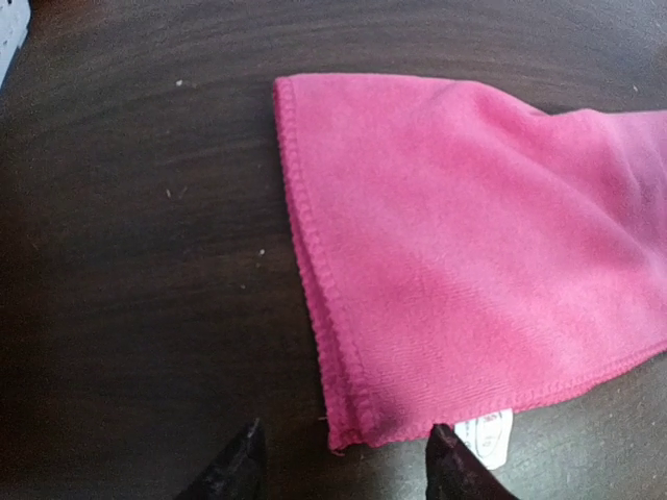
1. Is the point at (563,26) farther from the camera than the point at (598,432), or is it the other way around? Answer in a sentence.
My answer is the point at (563,26).
2. distance from camera to the point at (494,41), in cm? Tell me briefly.
About 16.4 centimetres.
3. Which one's further back, the point at (511,343) or the point at (514,93)? Answer in a sentence.
I think the point at (514,93).
4. Tell me the distance from the viewpoint to the point at (57,191). Use cm. Tell me briefly.
Approximately 11.6 centimetres.
5. Between the point at (511,343) and the point at (647,310), how far is it, in cm? Tell me briefly.
Best guess: 9.2 centimetres.
6. What's the camera's distance to the point at (647,310), in cm? Tell me briefly.
Estimated at 12.9 centimetres.
